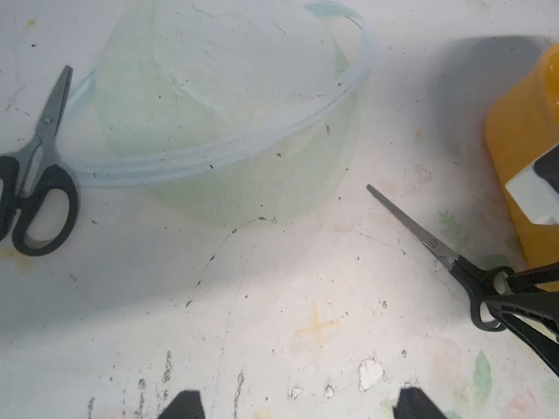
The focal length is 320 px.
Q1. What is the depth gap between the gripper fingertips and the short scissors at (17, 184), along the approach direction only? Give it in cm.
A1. 11.3cm

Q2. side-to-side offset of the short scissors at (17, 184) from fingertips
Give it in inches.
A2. Left: 6.6in

